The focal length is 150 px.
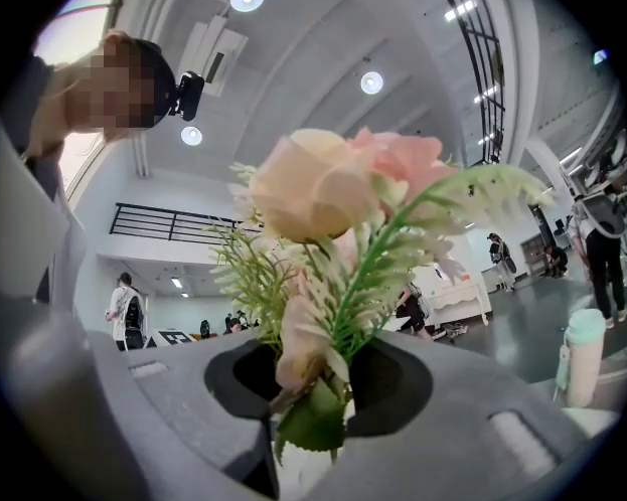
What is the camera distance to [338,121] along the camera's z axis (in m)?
4.175

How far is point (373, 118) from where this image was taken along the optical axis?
399.5 centimetres

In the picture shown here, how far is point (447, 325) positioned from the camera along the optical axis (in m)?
2.191

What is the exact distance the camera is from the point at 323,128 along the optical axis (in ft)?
14.192

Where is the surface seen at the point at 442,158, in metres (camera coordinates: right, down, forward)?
(5.733, -4.108, 4.908)

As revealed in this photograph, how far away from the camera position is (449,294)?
2324 mm

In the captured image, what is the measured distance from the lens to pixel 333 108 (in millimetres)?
3772

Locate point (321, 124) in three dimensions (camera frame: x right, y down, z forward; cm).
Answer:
(25.0, -419.7, 419.4)

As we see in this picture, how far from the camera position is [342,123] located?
424.1cm

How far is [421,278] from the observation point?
299.3 cm

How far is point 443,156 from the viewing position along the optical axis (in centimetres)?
480.6

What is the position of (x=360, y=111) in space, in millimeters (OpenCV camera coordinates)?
(1552, -4635, 3863)
